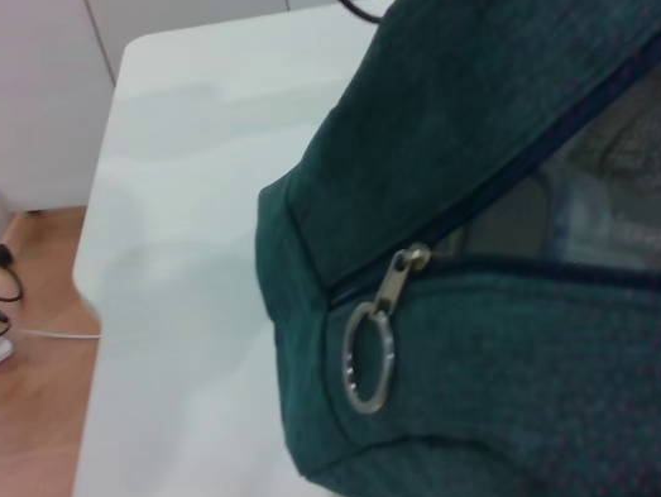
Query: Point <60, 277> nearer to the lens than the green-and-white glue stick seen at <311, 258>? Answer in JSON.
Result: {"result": null}
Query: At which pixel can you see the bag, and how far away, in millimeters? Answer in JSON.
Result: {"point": [513, 398], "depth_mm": 177}
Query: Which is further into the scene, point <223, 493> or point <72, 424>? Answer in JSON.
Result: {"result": "point <72, 424>"}
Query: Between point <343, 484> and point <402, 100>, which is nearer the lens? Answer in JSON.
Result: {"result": "point <402, 100>"}
